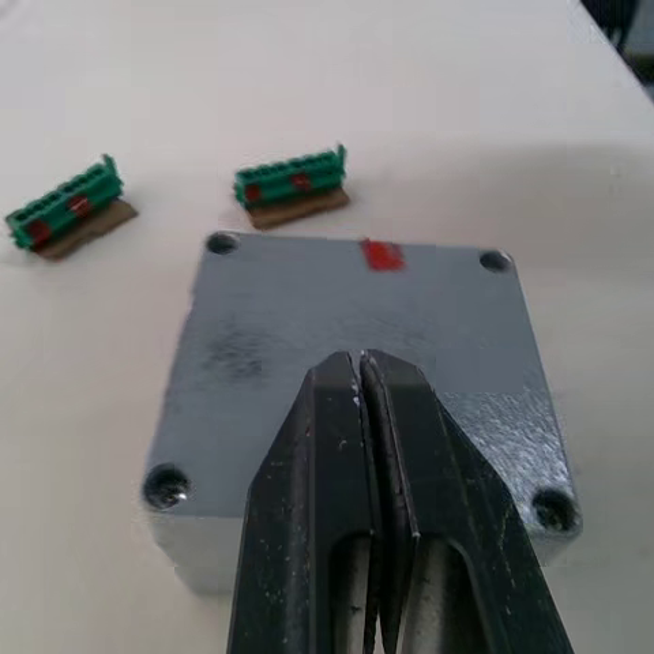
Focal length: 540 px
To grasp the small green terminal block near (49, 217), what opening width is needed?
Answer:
1.5 cm.
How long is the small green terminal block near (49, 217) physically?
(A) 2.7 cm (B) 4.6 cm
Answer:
B
